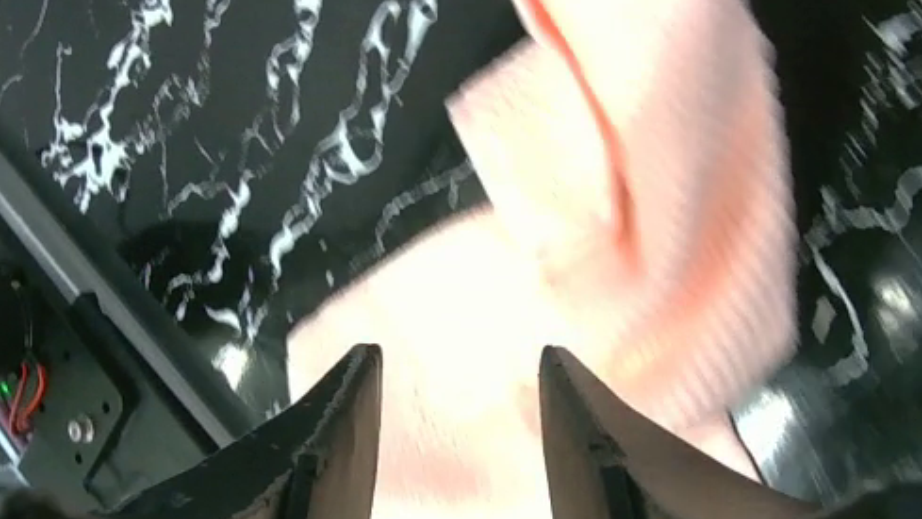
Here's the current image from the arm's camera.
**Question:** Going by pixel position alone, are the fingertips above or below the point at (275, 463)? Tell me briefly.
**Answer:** In the photo, the fingertips are above the point at (275, 463).

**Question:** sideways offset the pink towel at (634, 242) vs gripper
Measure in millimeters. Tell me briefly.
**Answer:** For the pink towel: 52 mm right.

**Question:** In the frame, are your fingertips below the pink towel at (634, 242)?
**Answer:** Yes.

